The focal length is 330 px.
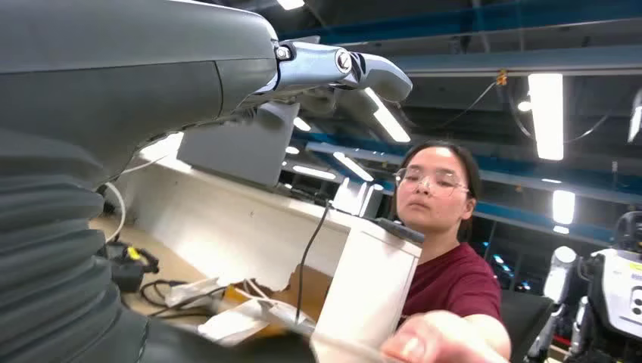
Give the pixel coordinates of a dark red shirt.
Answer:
(453, 283)

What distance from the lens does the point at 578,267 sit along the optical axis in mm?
1784
